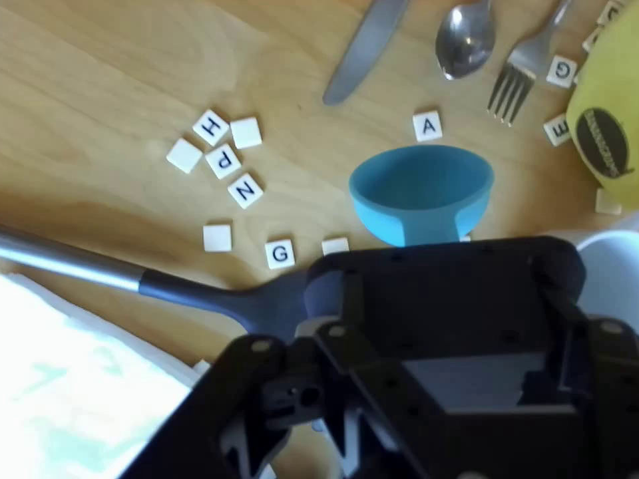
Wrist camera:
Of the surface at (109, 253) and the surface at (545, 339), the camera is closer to the surface at (545, 339).
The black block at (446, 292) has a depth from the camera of 15.5 cm.
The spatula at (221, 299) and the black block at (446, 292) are 21.2 cm apart.
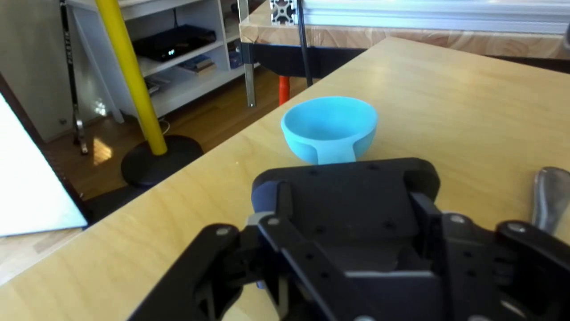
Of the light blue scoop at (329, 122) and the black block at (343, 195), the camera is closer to the black block.
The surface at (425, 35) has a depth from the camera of 47.7 cm.
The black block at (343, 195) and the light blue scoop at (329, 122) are 10.2 cm apart.
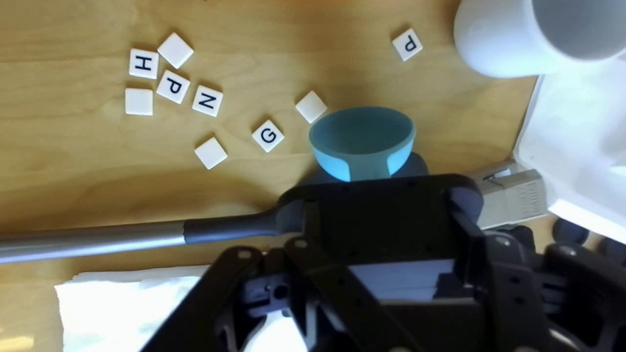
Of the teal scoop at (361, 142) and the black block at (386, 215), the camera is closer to the black block.
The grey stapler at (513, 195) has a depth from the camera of 25.8 cm.
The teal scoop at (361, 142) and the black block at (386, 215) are 7.4 cm apart.
